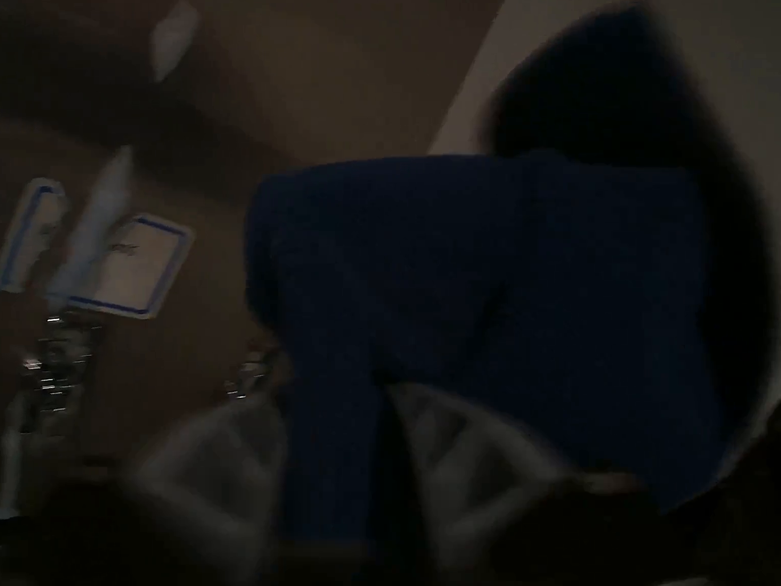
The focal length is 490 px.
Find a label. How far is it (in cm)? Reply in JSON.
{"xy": [141, 263], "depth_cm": 25.8}
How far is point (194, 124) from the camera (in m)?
0.243
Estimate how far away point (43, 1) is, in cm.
18.3
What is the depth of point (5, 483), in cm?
26.3
